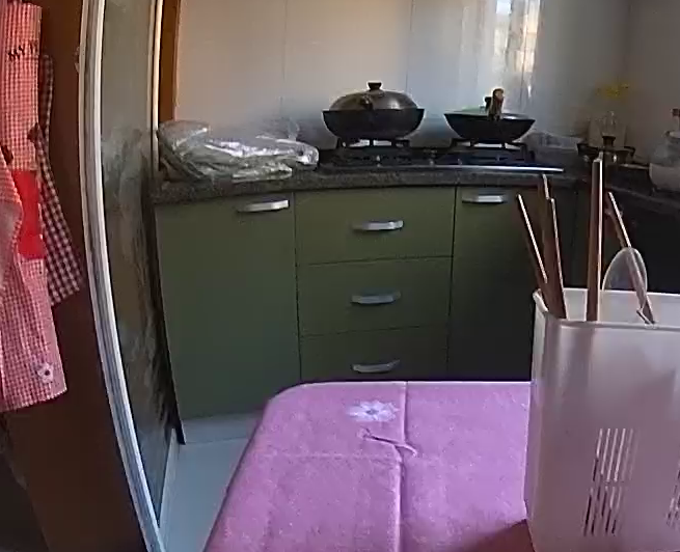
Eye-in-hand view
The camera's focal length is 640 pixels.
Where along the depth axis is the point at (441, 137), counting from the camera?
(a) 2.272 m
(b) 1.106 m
a
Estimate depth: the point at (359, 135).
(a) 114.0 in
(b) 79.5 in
b
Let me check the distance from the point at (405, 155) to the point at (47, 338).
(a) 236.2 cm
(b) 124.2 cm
b
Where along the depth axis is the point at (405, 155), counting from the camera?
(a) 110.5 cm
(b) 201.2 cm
b
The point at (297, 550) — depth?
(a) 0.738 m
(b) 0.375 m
b
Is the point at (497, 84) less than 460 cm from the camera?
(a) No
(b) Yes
b
